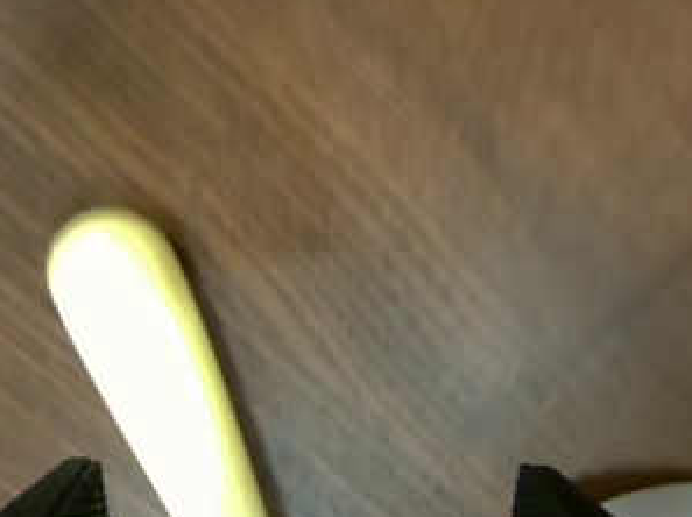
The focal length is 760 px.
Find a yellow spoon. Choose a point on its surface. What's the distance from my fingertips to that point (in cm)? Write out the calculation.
Where the fingertips would meet: pixel (305, 498), depth ≈ 9.5 cm
Yellow spoon: pixel (119, 289), depth ≈ 13.0 cm
Ahead = object depth - fingertip depth = 13.0 - 9.5 = 3.5 cm
Right of the fingertips ≈ -3.2 cm
Down from the fingertips ≈ -2.3 cm
Total distance = √(ahead² + right² + down²) = √(3.5² + (-3.2)² + (-2.3)²) = 5.3 cm
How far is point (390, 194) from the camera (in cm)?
13.6
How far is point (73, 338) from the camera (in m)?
0.136
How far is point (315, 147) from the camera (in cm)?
13.2
